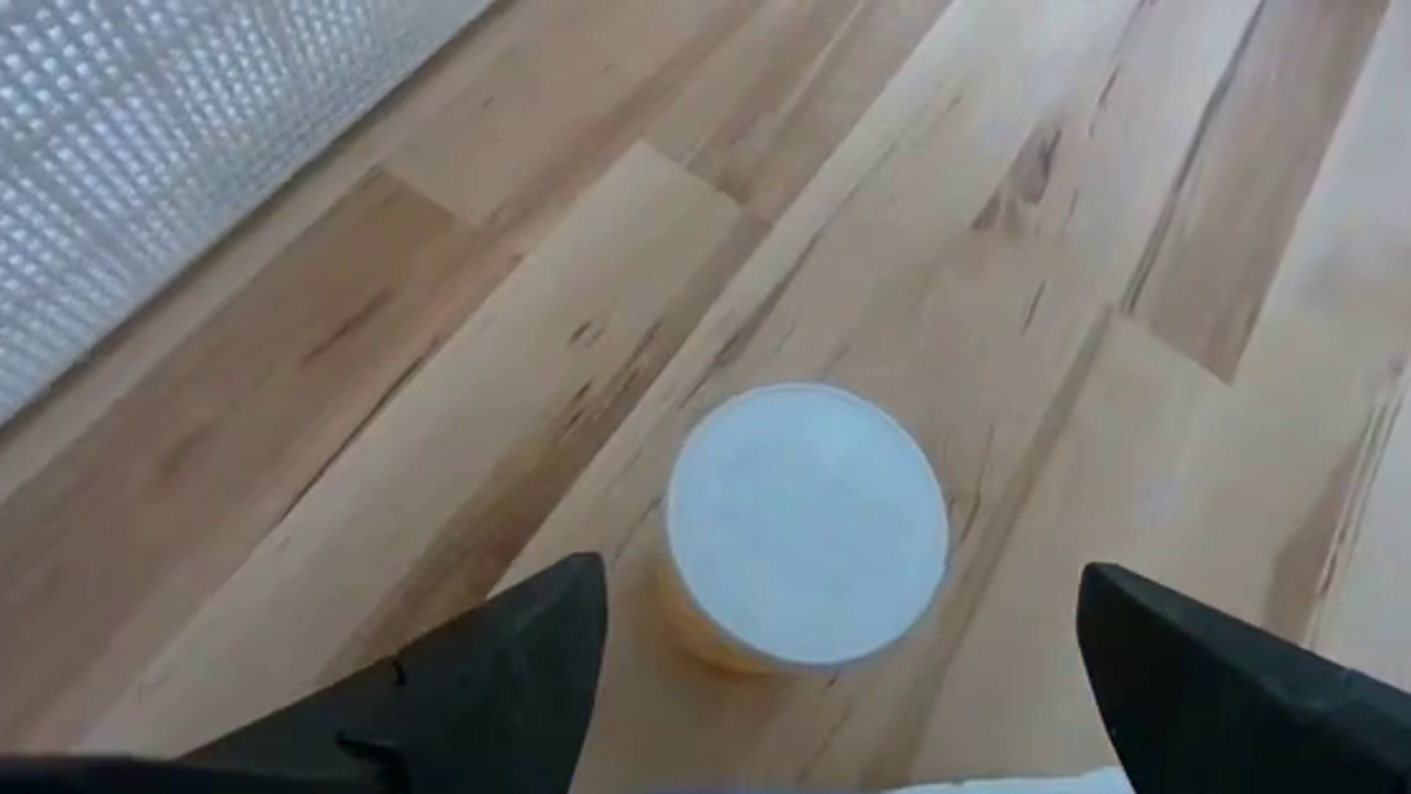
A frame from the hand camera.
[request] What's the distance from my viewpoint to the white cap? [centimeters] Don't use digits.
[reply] twelve centimetres
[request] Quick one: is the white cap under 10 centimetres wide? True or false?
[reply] true
